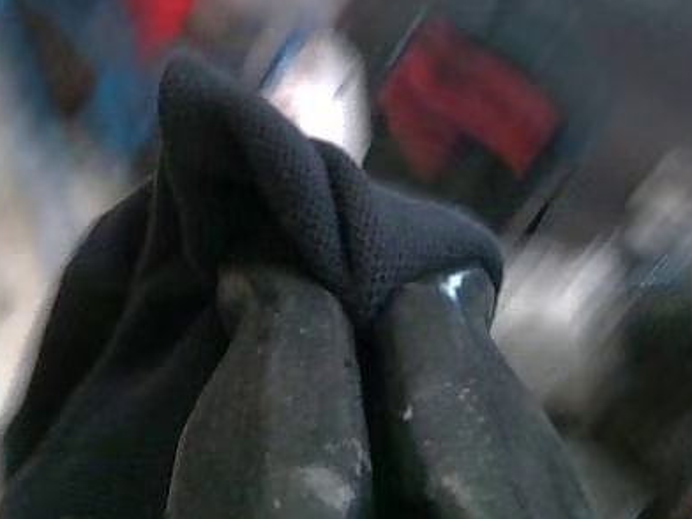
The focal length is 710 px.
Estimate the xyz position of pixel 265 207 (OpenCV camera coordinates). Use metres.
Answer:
(-0.010, -0.006, 0.087)

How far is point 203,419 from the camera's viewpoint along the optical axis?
0.064m

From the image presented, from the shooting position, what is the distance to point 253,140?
0.085 m

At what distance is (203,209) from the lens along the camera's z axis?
0.094 metres

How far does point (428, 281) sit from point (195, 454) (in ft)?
0.115

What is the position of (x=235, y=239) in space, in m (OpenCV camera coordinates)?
(-0.015, -0.003, 0.093)

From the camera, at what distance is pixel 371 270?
8.1 cm

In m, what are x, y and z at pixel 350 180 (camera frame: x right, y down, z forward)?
(0.000, -0.010, 0.090)

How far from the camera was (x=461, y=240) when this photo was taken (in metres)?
0.096

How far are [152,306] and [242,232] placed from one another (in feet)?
0.087

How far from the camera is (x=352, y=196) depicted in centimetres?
8.7

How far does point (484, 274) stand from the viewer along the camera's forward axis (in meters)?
0.097

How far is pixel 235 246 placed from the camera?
0.092 m

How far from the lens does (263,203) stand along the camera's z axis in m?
0.087
